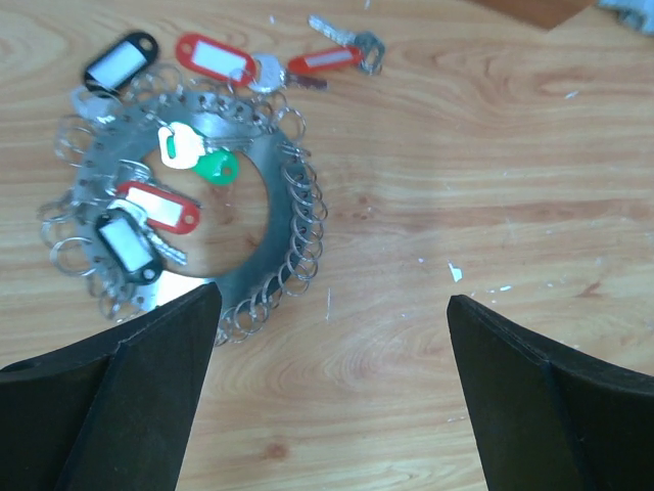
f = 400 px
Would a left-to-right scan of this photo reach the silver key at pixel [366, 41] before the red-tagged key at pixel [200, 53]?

No.

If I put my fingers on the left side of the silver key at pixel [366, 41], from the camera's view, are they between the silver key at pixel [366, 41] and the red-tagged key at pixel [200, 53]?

Yes.

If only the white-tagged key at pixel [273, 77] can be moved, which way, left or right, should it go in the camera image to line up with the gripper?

Right.

